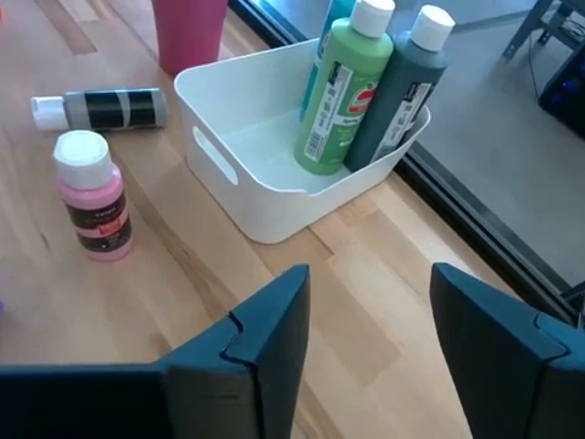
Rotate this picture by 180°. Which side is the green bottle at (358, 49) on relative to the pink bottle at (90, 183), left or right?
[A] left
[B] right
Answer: A
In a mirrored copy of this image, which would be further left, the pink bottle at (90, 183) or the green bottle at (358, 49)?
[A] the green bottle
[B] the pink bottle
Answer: A
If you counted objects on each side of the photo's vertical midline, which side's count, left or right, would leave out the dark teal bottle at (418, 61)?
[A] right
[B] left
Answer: B
